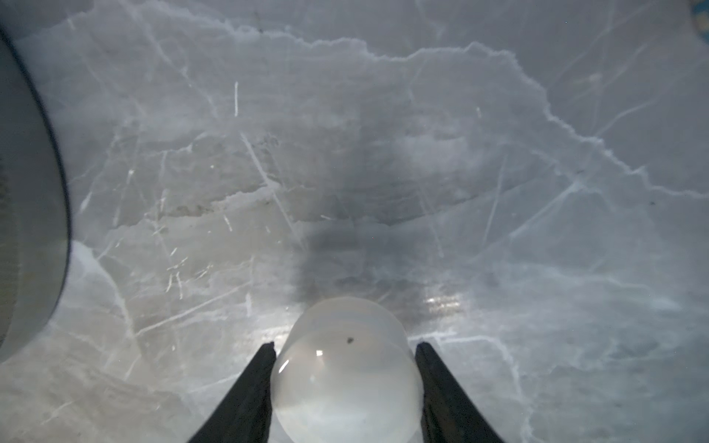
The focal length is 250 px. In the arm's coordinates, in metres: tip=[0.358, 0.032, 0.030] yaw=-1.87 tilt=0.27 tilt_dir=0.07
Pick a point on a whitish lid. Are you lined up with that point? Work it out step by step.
Whitish lid: at (345, 380)
Spot straight below the gripper: (348, 357)
Offset right in the picture ≈ 0.000 m
Offset up in the picture ≈ 0.004 m
Picture right, in the arm's axes = (cos(yaw), sin(yaw)) = (cos(-1.87), sin(-1.87)) = (-0.295, -0.956)
Picture up, in the arm's axes = (-sin(yaw), cos(yaw)) = (0.956, -0.295)
Move = offset right × picture right + offset up × picture up = 0.000 × (-0.295, -0.956) + 0.004 × (0.956, -0.295) = (0.004, -0.001) m
Goal = tip + move = (0.358, 0.032) + (0.004, -0.001) = (0.362, 0.031) m
Length of the move = √(0.004² + (-0.001)²) = 0.004 m
Lined up (within 0.02 m)? 0.004 < 0.02, so yes
